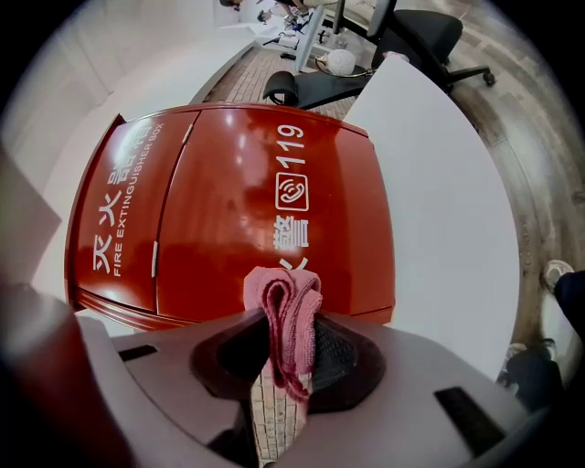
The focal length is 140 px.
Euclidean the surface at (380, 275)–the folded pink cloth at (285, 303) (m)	0.14
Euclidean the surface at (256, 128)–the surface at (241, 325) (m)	0.22
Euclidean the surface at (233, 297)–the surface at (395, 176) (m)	0.28
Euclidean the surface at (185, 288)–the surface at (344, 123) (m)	0.33
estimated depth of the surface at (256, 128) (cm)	15
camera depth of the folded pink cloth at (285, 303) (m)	0.08
